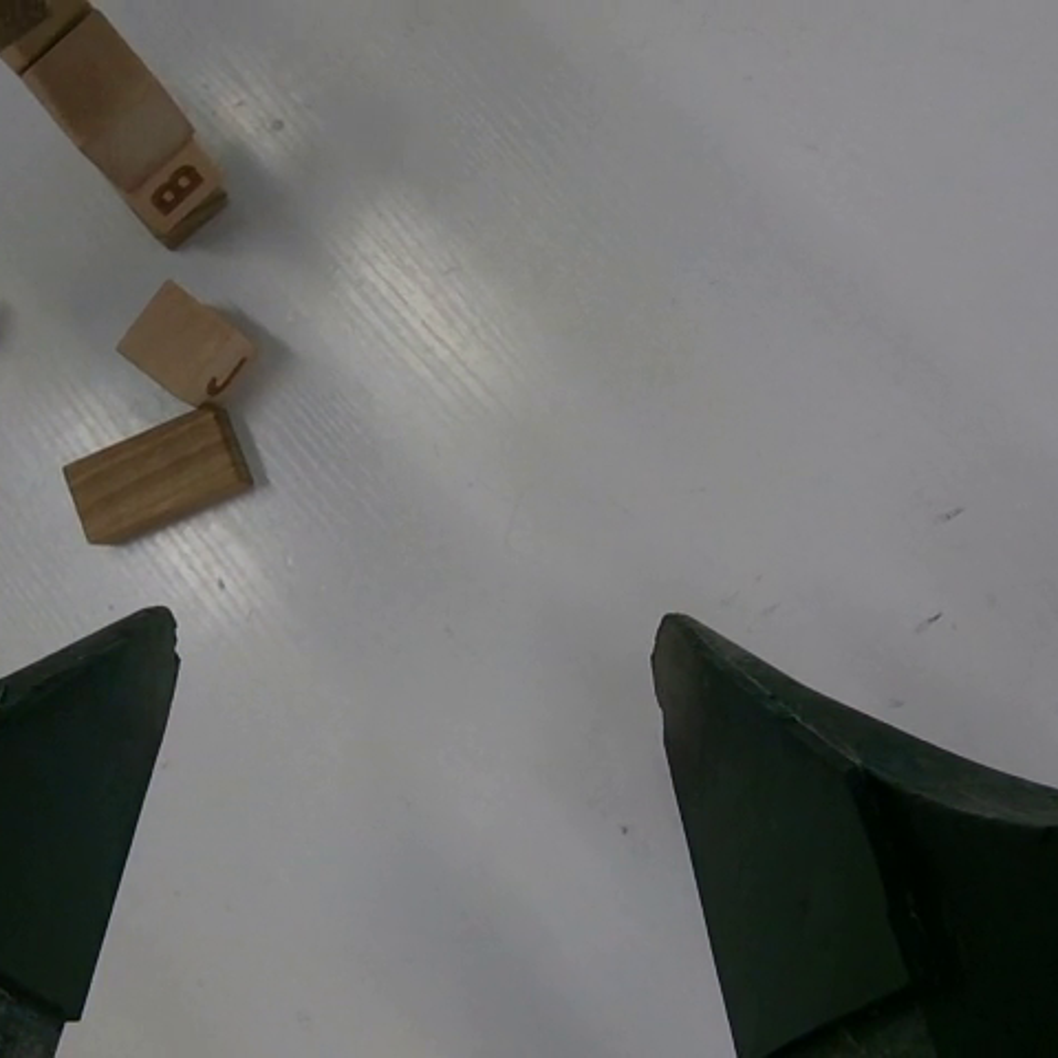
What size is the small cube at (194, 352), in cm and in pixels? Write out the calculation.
Real size ≈ 3.8 cm
Edge pixels: (141, 312), (234, 383)
Apparent size = √((234 - 141)² + (383 - 312)²) = 117 px
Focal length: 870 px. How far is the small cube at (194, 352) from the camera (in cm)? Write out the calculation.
Distance from the camera = focal length · real size / apparent size = 870 · 3.8 / 117 = 28.3 cm
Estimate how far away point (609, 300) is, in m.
0.301
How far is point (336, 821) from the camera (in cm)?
30.3
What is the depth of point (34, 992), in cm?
10.0
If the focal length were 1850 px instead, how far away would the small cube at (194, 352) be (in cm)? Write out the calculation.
Distance from the camera = focal length · real size / apparent size = 1850 · 3.8 / 117 = 60.1 cm
